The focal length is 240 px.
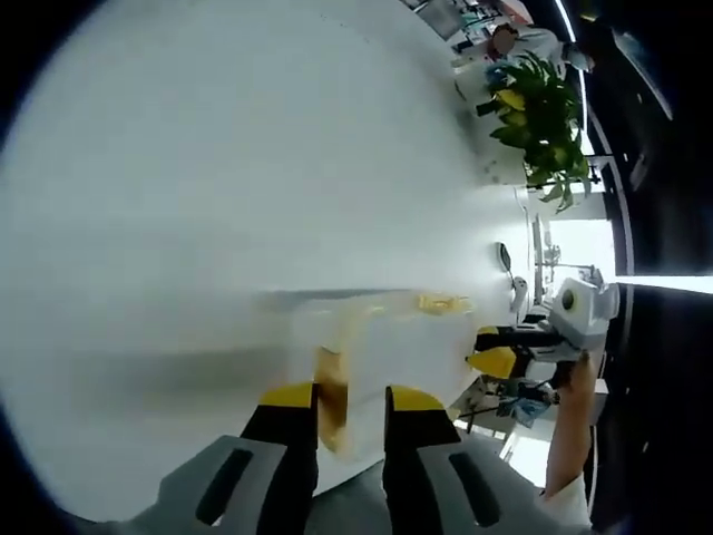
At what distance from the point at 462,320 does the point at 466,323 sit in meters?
0.017

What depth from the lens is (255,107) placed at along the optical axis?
5.25 inches

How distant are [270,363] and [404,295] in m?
0.152

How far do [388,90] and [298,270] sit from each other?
26.1cm

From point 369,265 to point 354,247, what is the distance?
2.3cm

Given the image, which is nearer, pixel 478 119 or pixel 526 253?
pixel 478 119

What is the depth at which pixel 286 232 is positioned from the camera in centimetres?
15.7

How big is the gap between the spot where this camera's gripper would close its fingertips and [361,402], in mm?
109

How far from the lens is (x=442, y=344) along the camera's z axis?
30.4cm

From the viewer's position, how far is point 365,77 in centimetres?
20.9

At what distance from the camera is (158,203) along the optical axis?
0.322 feet

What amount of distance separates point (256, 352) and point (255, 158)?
0.131m

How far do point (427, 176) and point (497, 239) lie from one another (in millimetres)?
341

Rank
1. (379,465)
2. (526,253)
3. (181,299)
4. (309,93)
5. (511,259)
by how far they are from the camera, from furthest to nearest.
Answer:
(526,253) → (511,259) → (379,465) → (309,93) → (181,299)

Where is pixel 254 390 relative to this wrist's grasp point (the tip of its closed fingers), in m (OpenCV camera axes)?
(-0.066, 0.029, 0.014)

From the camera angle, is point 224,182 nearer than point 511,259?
Yes

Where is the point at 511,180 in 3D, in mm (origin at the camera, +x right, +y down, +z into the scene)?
(367, -222, 427)

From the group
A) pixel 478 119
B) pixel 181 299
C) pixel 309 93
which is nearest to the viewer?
pixel 181 299

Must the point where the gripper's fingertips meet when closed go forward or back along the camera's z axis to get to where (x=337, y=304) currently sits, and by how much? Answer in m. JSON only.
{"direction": "forward", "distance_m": 0.061}

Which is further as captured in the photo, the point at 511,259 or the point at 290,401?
the point at 511,259

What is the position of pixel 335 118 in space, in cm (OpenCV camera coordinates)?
(-1.7, -14.4, 18.3)

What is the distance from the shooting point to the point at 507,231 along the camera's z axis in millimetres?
593

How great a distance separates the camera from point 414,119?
0.886 ft

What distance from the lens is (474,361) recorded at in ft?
0.596

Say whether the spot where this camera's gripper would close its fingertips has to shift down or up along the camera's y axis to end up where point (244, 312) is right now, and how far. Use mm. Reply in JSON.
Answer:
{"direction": "up", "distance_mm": 27}

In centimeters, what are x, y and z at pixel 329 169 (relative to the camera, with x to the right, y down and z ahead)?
(-2.0, -8.6, 18.0)

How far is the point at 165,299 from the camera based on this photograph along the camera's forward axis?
0.339 feet
